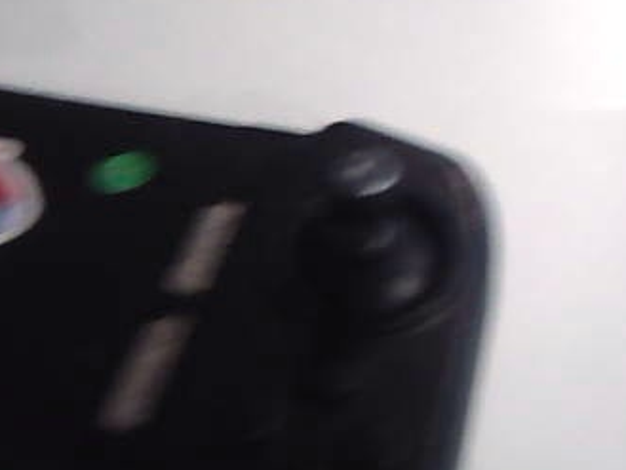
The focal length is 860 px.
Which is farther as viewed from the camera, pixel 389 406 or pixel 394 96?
pixel 394 96

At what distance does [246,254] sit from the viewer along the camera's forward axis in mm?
155

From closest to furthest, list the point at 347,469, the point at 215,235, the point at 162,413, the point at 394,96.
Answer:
the point at 347,469, the point at 162,413, the point at 215,235, the point at 394,96

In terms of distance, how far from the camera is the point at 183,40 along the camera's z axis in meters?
0.24

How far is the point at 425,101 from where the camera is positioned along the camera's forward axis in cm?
21.3

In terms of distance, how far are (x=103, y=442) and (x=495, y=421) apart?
0.07 metres

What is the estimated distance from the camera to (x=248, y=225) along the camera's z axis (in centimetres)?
15.9

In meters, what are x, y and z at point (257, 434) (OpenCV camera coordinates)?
(-0.008, 0.030, 0.128)

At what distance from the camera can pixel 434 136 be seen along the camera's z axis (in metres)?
0.21

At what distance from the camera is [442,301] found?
132mm

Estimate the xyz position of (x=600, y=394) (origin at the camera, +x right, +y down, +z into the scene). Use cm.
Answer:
(5.5, 3.1, 16.3)

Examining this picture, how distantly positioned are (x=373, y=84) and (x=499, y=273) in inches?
2.52

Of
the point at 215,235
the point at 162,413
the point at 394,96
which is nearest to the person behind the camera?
the point at 162,413

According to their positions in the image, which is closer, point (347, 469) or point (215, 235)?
point (347, 469)

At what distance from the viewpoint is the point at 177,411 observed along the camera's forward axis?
0.14 metres

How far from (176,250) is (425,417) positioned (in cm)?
5.9

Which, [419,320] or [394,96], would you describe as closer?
[419,320]

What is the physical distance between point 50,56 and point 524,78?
0.13m

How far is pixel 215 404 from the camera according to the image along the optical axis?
13.6cm

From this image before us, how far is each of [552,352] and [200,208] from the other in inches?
2.93

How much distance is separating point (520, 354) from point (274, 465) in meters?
0.07

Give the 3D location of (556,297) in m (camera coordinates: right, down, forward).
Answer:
(0.050, 0.013, 0.176)

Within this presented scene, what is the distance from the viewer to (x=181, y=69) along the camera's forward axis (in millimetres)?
229
